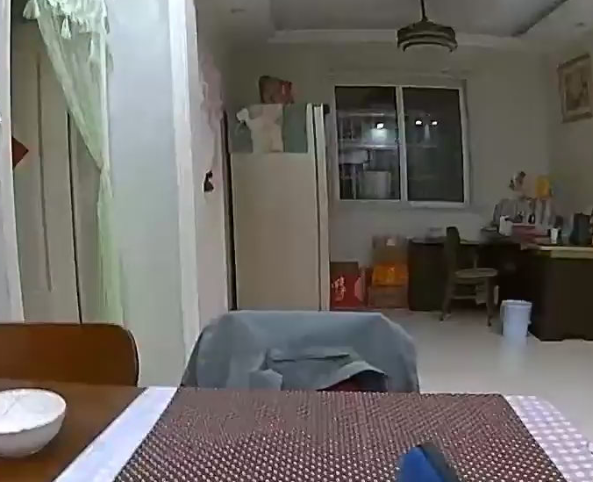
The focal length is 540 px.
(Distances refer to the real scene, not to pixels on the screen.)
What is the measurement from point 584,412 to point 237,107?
133.82 inches

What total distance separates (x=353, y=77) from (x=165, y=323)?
3496 millimetres

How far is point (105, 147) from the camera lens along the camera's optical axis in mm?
2472

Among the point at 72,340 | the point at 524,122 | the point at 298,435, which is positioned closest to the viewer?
the point at 298,435

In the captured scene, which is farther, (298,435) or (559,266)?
(559,266)

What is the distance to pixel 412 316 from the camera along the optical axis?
4.66m

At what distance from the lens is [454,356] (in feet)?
11.47

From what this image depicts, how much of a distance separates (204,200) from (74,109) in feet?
3.40

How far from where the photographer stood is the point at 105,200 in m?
2.44

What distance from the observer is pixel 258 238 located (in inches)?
163.45

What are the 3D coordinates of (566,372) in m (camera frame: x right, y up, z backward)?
(1.782, -0.775, -3.124)

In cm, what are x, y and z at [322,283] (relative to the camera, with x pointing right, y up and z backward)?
(20.1, -31.9, -416.0)

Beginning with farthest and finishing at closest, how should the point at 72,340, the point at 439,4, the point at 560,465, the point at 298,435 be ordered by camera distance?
the point at 439,4 > the point at 72,340 > the point at 298,435 > the point at 560,465

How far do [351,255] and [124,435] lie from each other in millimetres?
4698

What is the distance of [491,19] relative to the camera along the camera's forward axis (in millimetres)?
4333

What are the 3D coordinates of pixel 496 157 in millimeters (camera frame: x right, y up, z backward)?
(2024, 855, -5129)

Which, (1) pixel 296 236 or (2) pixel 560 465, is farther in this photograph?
(1) pixel 296 236

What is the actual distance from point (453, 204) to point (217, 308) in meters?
2.92

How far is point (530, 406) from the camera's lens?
2.849 ft

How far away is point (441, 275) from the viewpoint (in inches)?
189.46

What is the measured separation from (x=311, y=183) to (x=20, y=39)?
241.9 centimetres

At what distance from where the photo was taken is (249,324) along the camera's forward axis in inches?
47.51

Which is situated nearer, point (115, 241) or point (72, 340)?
point (72, 340)
